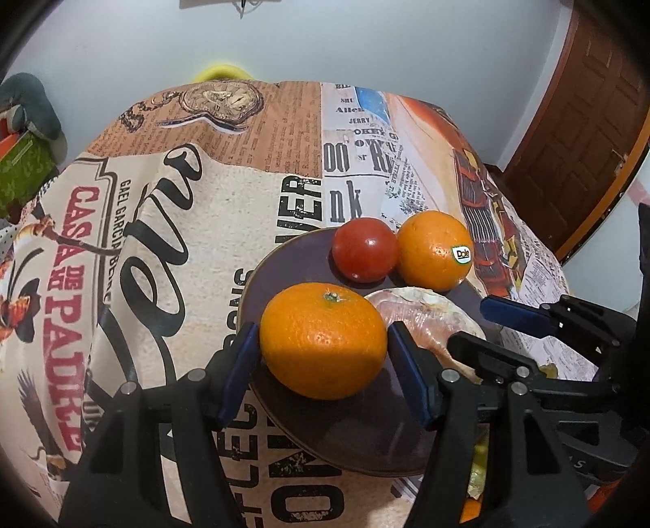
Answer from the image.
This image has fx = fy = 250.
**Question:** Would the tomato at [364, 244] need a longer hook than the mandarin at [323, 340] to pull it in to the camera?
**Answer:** yes

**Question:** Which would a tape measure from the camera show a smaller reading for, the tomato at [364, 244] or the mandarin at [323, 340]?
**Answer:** the mandarin

